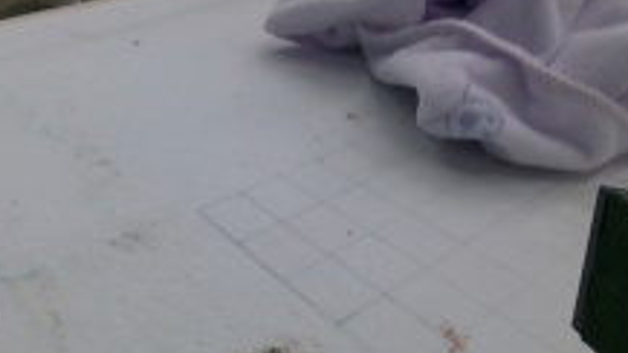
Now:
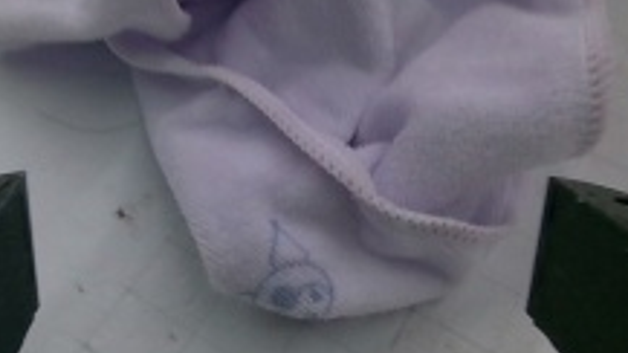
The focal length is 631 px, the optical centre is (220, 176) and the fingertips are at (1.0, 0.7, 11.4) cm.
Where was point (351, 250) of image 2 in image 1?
[518, 117]
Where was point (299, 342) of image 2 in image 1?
[471, 181]
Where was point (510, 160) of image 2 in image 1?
out of view
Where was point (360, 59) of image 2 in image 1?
[534, 43]
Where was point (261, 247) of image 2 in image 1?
[459, 87]
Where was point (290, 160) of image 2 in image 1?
[482, 61]
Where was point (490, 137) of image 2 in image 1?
[624, 47]
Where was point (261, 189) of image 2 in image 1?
[462, 64]
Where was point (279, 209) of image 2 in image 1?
[472, 77]
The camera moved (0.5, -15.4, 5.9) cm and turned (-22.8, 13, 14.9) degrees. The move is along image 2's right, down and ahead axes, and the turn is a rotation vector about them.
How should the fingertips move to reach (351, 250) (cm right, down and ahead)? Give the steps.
Match in image 1: (518, 117)
Lens distortion: small
With the camera's turn undone = (518, 117) rotated by (22.8, -13, -14.9) degrees = (327, -209)
Disparity in y = -209 - 250 = -459 px
Pixels from centre = -209 - 176 = -385 px
Depth = (focal length * move down - pixels from centre * move ahead) / disparity = (631 * (-15.4) - (-385) * 5.9) / (-459) = (-9717.4 - (-2271.5)) / (-459) = -7445.9 / (-459) = 16.2 cm
Right of the camera = (x - centre x) * depth / focal length = (351 - 220) * 16.2 / 631 = 3.4 cm
Down from the camera = (y - centre y) * depth / focal length = (250 - 176) * 16.2 / 631 = 1.9 cm
From the fingertips = (right, down, depth) - fingertips = (3.4, 1.9, 16.2) - (1.0, 0.7, 11.4) = (2.4, 1.2, 4.8) cm
If I closed now, would that point be between the fingertips? no
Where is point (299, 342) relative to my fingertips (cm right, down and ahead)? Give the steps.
Match in image 1: (471, 181)
Lens distortion: small
With the camera's turn undone = (471, 181) rotated by (22.8, -13, -14.9) degrees = (291, -124)
Disparity in y = -124 - 342 = -466 px
Pixels from centre = -124 - 176 = -300 px
Depth = (focal length * move down - pixels from centre * move ahead) / disparity = (631 * (-15.4) - (-300) * 5.9) / (-466) = (-9717.4 - (-1770)) / (-466) = -7947.4 / (-466) = 17.1 cm
Right of the camera = (x - centre x) * depth / focal length = (299 - 220) * 17.1 / 631 = 2.1 cm
Down from the camera = (y - centre y) * depth / focal length = (342 - 176) * 17.1 / 631 = 4.5 cm
From the fingertips = (right, down, depth) - fingertips = (2.1, 4.5, 17.1) - (1.0, 0.7, 11.4) = (1.1, 3.8, 5.7) cm
If I closed now, would that point be between the fingertips? no
